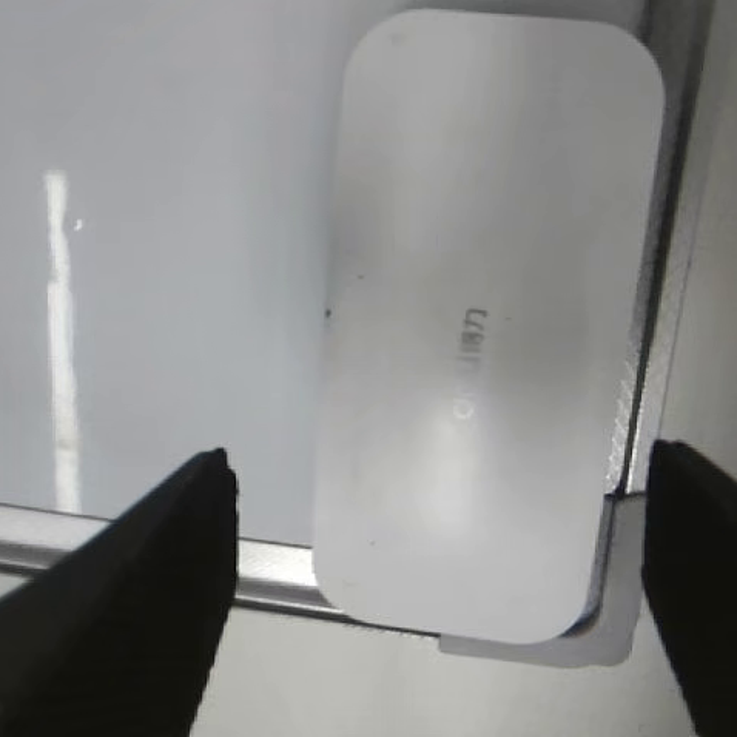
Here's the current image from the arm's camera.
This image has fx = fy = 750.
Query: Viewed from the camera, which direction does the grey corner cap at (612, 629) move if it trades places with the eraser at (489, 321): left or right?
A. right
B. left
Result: B
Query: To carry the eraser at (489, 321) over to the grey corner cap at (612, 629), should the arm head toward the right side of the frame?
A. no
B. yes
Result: B
